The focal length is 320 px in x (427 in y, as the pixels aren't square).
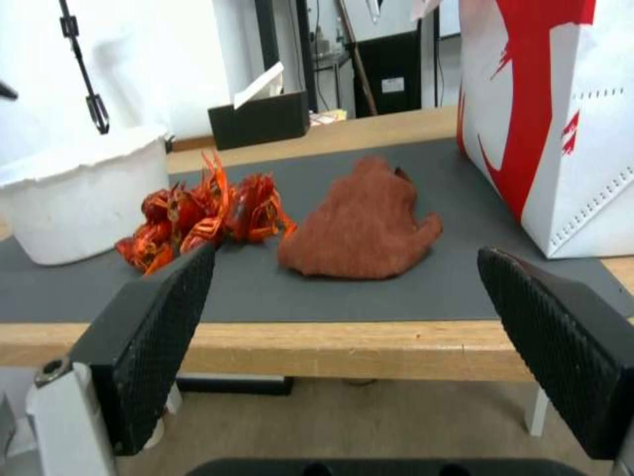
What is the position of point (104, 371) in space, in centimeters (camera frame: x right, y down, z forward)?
(-4.6, 2.1, 7.0)

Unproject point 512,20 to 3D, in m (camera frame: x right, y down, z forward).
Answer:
(0.171, -0.146, 0.280)

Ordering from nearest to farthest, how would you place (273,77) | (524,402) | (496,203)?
(496,203), (273,77), (524,402)

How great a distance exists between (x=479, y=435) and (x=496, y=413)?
0.091m

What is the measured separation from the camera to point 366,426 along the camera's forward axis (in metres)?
1.084

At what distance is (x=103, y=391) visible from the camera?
71 mm

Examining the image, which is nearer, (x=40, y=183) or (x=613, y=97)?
(x=613, y=97)

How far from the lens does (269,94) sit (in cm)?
76.3

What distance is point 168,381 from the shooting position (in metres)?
0.090

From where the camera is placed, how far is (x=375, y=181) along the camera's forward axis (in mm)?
327

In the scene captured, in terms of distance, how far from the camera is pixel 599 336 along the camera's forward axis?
0.074 meters

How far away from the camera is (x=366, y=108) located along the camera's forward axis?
8.492 feet

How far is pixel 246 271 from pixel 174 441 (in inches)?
43.39

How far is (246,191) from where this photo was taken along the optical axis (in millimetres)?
359

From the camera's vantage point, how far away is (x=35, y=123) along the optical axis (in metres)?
1.008

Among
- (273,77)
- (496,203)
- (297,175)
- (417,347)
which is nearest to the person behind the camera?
(417,347)

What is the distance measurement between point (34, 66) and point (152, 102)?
1.194ft

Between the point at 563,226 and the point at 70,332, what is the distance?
1.392ft

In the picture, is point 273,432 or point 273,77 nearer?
point 273,77

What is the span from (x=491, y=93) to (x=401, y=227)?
0.155 meters

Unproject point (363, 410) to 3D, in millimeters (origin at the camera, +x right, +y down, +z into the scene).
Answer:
(162, 442, 1131)

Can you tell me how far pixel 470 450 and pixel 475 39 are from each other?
93.2 centimetres

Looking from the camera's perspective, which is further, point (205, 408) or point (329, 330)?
point (205, 408)
